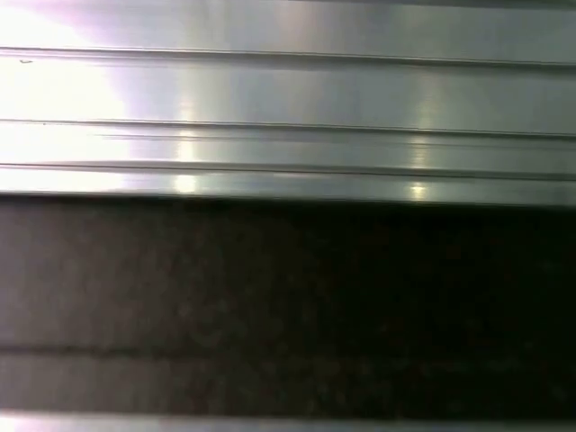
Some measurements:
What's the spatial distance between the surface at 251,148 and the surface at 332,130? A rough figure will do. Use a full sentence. The real-world distance between the surface at 251,148 and the surface at 332,130 is approximately 0.05 m.
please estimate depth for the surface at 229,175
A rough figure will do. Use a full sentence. The surface at 229,175 is at a depth of 0.21 m.
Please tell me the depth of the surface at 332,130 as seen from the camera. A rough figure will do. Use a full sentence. The camera sees the surface at 332,130 at a depth of 0.20 m.
